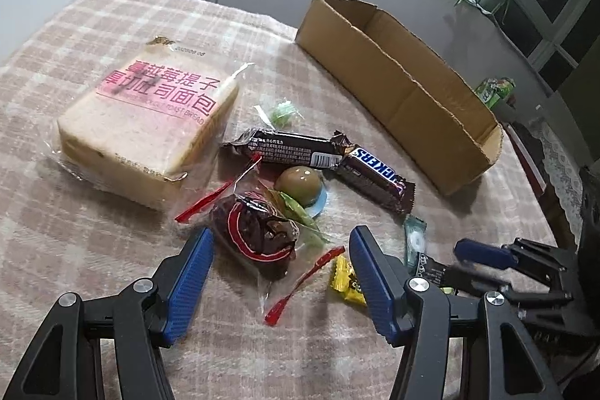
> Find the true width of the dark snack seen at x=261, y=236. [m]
It measures about 0.027m.
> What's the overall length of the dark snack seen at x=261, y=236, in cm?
It measures roughly 4.3cm.
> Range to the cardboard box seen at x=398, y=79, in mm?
Somewhere near 231mm.
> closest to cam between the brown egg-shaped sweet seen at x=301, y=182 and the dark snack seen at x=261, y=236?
The dark snack is closest.
